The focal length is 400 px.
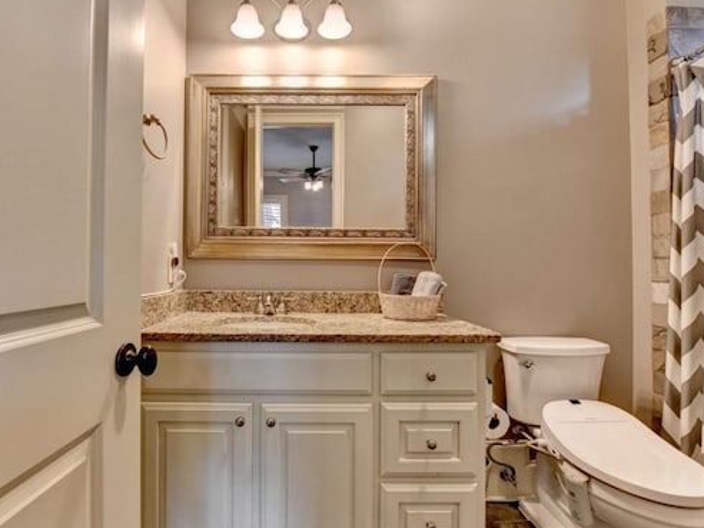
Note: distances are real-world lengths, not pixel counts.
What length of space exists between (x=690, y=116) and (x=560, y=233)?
2.04 feet

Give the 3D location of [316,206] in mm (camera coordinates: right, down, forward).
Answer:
(-168, -263, 1836)

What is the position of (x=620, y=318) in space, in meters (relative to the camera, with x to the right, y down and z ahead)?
(1.23, 0.25, 1.94)

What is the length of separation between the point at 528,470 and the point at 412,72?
6.17 feet

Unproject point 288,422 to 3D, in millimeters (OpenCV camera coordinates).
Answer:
(-211, 516, 1282)

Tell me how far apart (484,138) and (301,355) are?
133 centimetres

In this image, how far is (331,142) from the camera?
185 cm

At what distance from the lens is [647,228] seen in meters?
1.89

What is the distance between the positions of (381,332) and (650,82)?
167 centimetres

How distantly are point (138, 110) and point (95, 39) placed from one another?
0.52 feet

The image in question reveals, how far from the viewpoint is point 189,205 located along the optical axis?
1.78 meters

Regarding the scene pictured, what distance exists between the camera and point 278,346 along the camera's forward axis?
1284mm

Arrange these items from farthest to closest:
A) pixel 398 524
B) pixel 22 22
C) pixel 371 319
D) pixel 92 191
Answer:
1. pixel 371 319
2. pixel 398 524
3. pixel 92 191
4. pixel 22 22

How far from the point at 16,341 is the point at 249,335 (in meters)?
0.81

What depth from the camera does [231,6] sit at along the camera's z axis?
183cm

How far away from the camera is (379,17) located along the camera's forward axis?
6.17 ft

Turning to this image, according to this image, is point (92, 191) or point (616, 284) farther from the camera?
point (616, 284)

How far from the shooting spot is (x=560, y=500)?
1647mm

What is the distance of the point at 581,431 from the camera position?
1469 millimetres

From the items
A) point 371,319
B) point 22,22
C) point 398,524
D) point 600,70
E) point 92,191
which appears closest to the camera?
point 22,22

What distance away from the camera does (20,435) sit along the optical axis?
1.52 ft

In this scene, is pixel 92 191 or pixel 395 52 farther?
pixel 395 52

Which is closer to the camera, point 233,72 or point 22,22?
point 22,22
